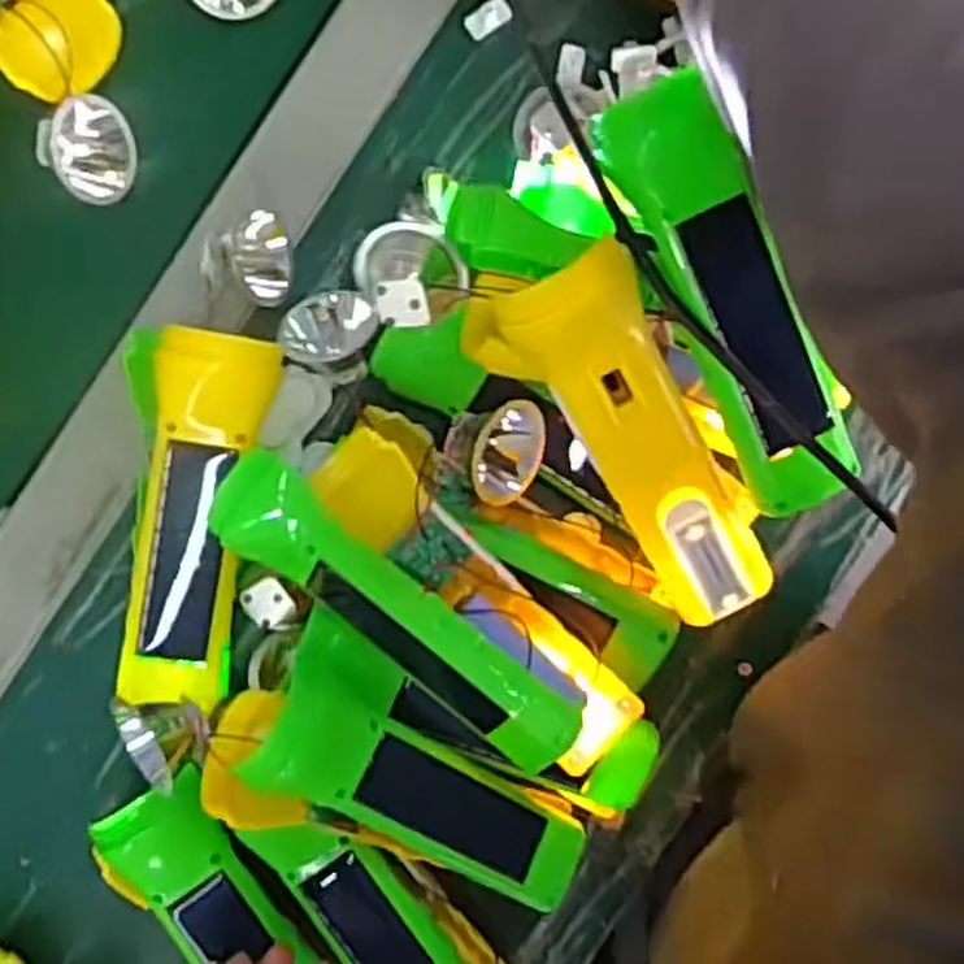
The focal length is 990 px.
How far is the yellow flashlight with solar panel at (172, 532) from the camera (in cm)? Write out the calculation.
Endpoints: (208, 330), (142, 706)
Physical span ≈ 16.5 cm
Span in the image = √((208 - 142)² + (706 - 330)²) = 382 px
Depth = focal length × physical span / span in the image = 990 × 16.5 / 382 = 42.8 cm
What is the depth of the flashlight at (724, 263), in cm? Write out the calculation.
Endpoints: (639, 89), (826, 498)
Physical span ≈ 16.6 cm
Span in the image = √((826 - 639)² + (498 - 89)²) = 450 px
Depth = focal length × physical span / span in the image = 990 × 16.6 / 450 = 36.5 cm
